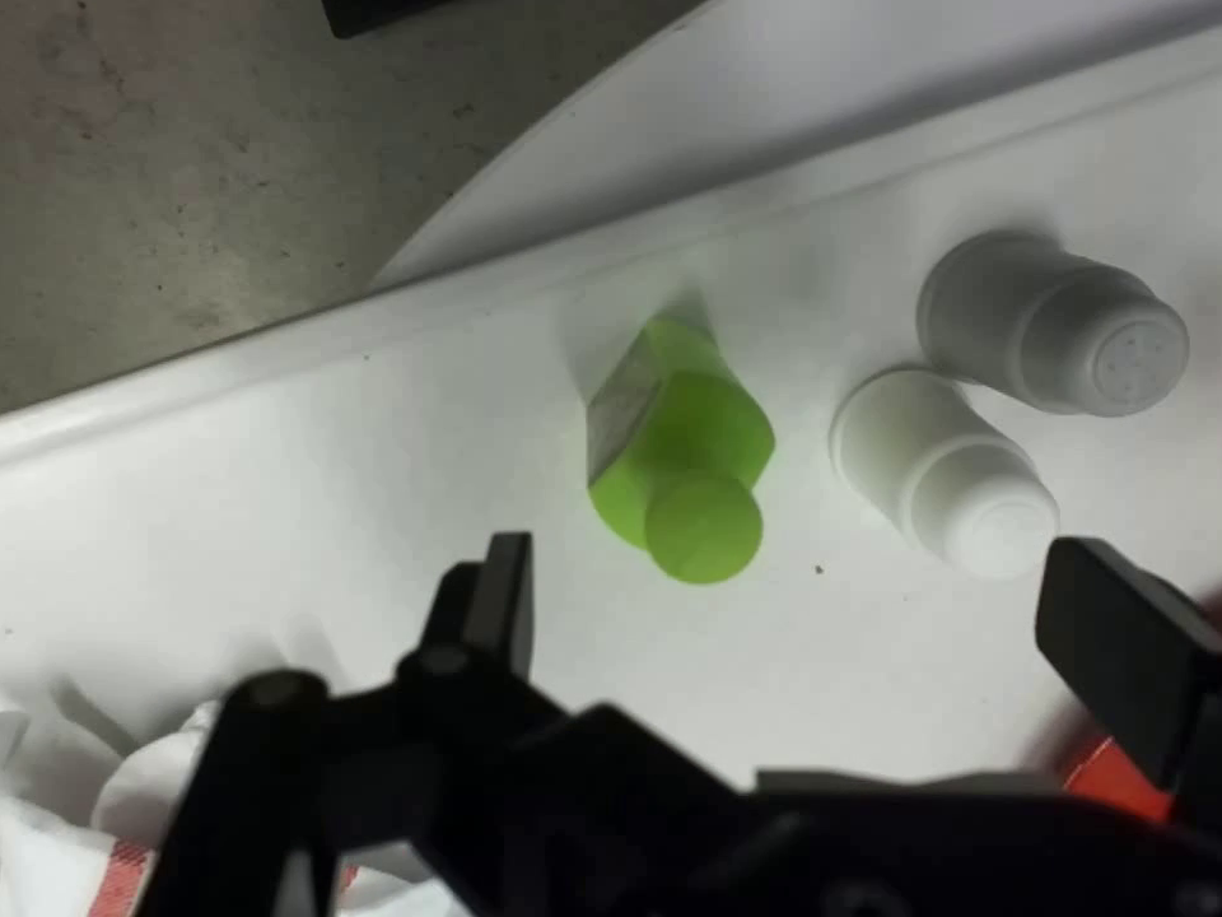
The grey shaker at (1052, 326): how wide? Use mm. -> 40
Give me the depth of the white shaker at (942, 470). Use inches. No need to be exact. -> 9
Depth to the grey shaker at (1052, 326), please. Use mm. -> 214
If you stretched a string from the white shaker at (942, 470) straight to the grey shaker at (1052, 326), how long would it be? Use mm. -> 41
